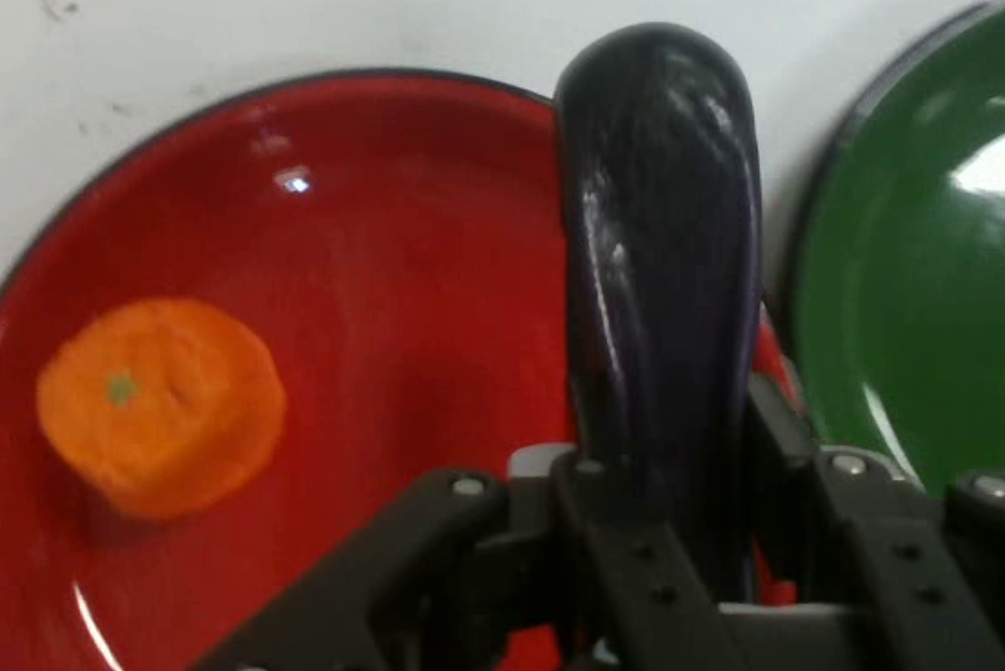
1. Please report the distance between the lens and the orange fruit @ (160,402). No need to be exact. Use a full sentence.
The distance from the camera to the orange fruit @ (160,402) is 30 cm.
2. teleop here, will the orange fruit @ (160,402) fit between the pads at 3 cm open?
No
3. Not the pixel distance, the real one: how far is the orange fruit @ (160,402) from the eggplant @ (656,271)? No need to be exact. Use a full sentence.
Going straight from the orange fruit @ (160,402) to the eggplant @ (656,271) covers 18 cm.
